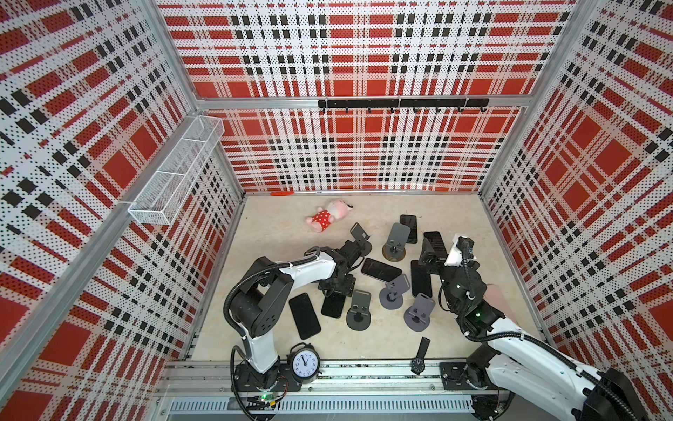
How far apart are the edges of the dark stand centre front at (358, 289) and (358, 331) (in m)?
0.151
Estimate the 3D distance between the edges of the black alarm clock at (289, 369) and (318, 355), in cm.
8.7
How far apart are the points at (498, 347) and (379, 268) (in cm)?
49.2
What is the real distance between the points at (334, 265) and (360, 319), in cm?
30.4
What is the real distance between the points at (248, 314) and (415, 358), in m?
0.546
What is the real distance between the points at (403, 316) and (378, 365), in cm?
17.2
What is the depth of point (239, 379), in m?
0.744
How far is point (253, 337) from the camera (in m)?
0.496
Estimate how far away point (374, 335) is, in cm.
83.2
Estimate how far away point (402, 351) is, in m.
0.793
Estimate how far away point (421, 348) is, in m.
0.802
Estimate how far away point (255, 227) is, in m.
1.106
